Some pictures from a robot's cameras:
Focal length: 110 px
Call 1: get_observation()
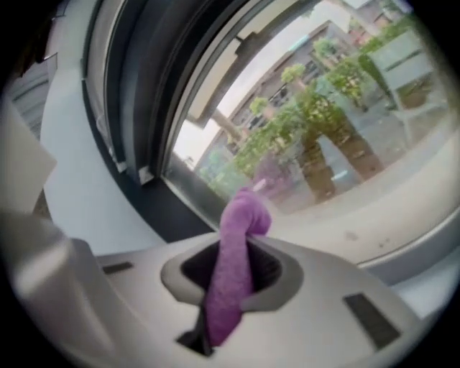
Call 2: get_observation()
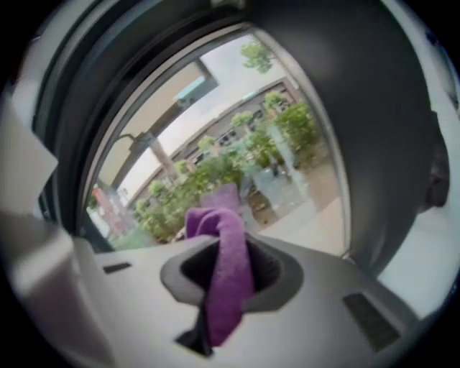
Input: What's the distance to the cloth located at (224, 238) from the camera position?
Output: 93 mm.
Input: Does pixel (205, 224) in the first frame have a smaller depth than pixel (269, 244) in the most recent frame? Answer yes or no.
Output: No.
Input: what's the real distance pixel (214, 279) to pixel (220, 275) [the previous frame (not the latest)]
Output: 7 mm.
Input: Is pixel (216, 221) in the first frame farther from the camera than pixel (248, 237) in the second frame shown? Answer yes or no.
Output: Yes.
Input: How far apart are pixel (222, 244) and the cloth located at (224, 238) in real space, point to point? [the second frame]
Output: 6 mm.
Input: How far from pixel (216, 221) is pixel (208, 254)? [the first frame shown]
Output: 277 mm.
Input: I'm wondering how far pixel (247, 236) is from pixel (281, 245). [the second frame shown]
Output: 33 mm.
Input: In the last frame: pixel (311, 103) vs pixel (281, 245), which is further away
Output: Pixel (311, 103).
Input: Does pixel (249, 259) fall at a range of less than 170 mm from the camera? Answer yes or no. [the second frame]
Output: Yes.
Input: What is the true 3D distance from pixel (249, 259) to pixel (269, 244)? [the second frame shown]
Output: 26 mm.
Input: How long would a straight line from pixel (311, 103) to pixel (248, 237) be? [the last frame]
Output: 178 mm.
